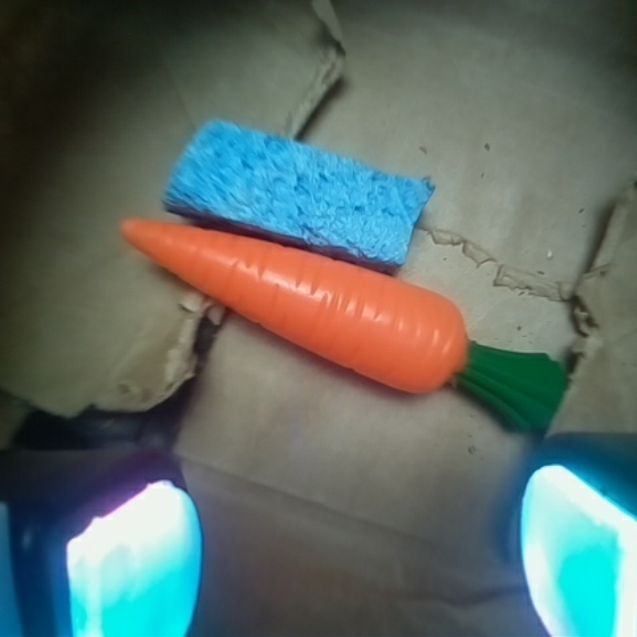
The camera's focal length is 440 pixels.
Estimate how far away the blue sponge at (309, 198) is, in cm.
11.5
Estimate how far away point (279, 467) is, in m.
0.132
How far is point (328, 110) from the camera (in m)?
0.141
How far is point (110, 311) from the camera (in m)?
0.134
